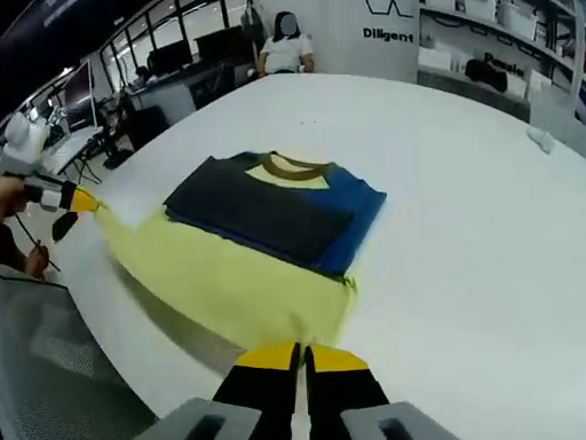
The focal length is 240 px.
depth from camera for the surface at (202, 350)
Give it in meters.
0.210 meters
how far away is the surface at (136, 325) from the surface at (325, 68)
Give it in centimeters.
270.0 centimeters
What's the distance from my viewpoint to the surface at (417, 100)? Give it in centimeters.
64.6 centimeters
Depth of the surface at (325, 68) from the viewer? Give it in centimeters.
220.9 centimeters
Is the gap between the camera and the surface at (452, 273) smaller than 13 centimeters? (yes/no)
No
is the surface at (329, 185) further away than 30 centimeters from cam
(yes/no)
Yes
